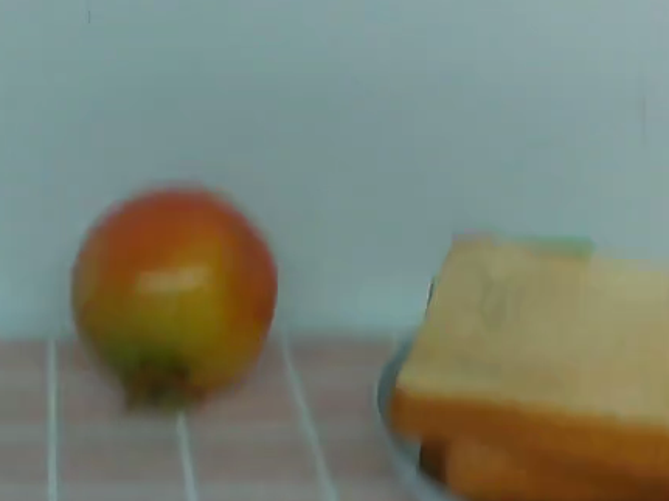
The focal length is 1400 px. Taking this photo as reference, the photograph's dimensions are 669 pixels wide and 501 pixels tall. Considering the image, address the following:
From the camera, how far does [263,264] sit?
516 millimetres

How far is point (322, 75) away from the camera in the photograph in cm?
54.3

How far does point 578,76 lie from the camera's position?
1.859ft

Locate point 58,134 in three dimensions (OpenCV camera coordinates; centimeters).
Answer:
(-10.5, -4.5, 53.1)

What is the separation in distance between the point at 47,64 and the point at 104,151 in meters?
0.041

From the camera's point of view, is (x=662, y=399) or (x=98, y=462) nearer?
(x=662, y=399)

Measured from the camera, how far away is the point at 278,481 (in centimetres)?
49.6

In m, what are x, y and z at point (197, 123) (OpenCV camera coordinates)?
(-0.052, -0.049, 0.541)

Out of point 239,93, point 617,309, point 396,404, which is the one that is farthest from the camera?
point 239,93

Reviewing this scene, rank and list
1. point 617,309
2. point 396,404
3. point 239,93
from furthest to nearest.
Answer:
point 239,93 > point 617,309 > point 396,404

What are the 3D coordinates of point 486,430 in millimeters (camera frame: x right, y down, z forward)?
(46, 55, 433)

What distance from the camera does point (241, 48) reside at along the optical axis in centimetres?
53.1

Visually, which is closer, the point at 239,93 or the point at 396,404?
the point at 396,404

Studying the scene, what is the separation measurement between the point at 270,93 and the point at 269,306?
3.27 inches

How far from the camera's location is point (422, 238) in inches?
23.04

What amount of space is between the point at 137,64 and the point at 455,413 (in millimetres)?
187

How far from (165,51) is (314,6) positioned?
58 millimetres

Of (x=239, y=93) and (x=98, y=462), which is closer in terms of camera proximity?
(x=98, y=462)

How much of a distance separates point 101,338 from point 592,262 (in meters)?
0.174

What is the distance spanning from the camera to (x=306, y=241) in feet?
1.885

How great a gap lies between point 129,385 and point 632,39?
0.234 m

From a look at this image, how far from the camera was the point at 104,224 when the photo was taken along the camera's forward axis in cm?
50.6

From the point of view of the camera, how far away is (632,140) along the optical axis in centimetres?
58.4
